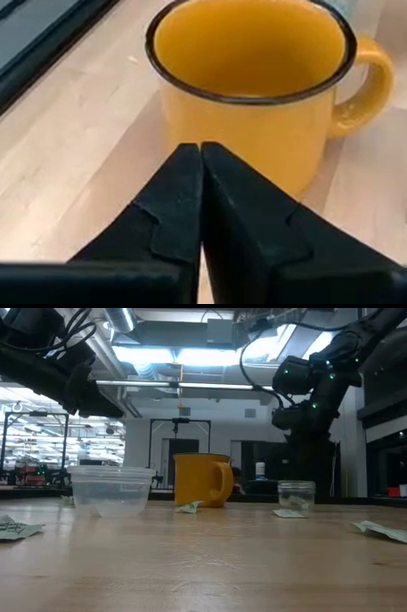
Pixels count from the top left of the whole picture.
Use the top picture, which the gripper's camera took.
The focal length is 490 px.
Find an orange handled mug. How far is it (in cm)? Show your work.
Pixel: (261, 84)
Endpoints: (148, 29), (366, 124)
Apparent size = sqrt((366 - 148)^2 + (124 - 29)^2) = 238 px
Real size: about 15.0 cm
Depth = focal length * real size / apparent size = 490 * 15.0 / 238 = 30.9 cm
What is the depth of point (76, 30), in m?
0.449
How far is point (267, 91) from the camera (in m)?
0.325
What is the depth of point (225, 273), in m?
0.083
